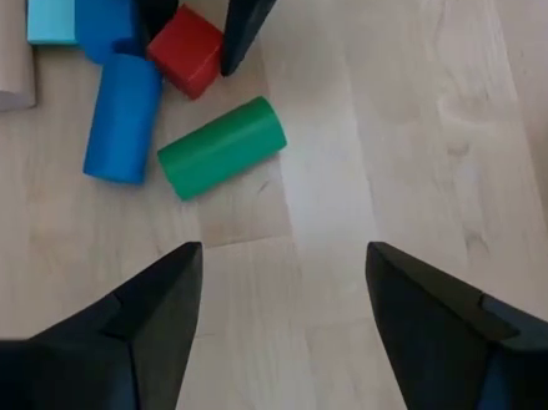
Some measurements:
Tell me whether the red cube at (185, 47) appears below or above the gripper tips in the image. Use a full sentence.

The red cube at (185, 47) appears above the gripper tips in the image.

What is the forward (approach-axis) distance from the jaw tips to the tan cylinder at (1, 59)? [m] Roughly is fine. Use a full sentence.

Looking down the gripper's axis, the fingertips are behind the tan cylinder at (1, 59) by 0.12 meters.

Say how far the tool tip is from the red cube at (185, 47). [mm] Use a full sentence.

The straight-line distance between the gripper tips and the red cube at (185, 47) is 135 millimeters.

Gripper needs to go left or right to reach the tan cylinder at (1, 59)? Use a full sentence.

The tan cylinder at (1, 59) is positioned to the gripper's left.

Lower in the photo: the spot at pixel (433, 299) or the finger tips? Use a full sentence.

The spot at pixel (433, 299) is lower in the photo.

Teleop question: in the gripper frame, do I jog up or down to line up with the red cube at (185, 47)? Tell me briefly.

Move the gripper up.

